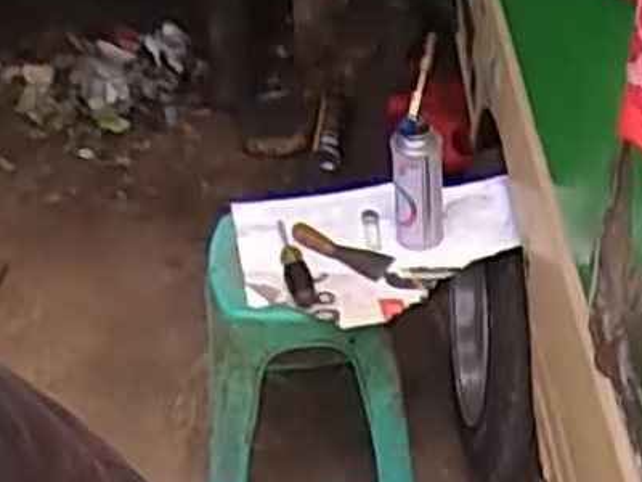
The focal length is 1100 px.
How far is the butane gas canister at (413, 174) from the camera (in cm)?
140.8
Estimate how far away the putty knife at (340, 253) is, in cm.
152.9
